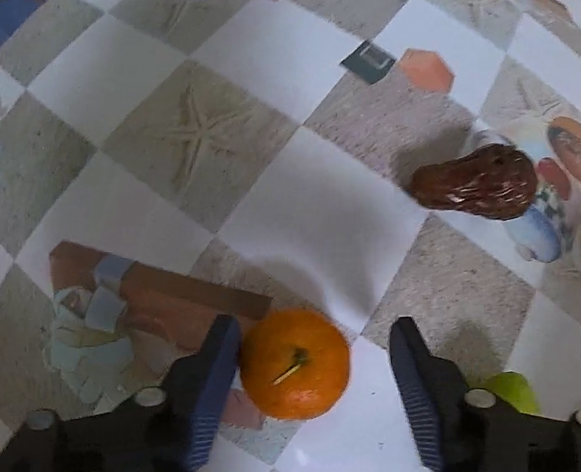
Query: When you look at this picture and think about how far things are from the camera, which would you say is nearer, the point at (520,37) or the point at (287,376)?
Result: the point at (287,376)
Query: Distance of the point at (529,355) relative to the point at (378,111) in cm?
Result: roughly 13.2cm
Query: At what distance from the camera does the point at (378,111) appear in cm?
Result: roughly 16.5cm
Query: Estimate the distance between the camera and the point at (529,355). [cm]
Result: roughly 14.3cm
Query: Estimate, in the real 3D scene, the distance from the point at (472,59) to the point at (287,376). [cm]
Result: roughly 18.7cm
